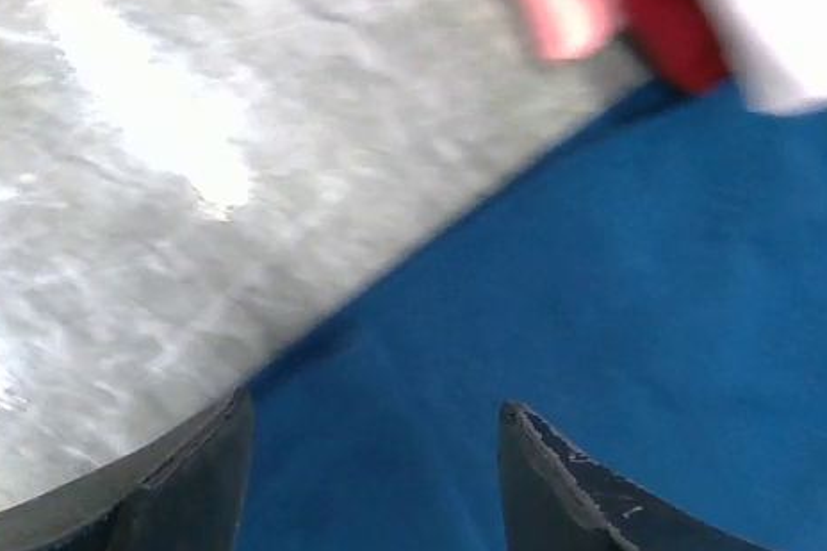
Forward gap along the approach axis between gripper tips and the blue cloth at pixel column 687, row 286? 9.6 cm
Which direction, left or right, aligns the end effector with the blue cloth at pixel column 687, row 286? right
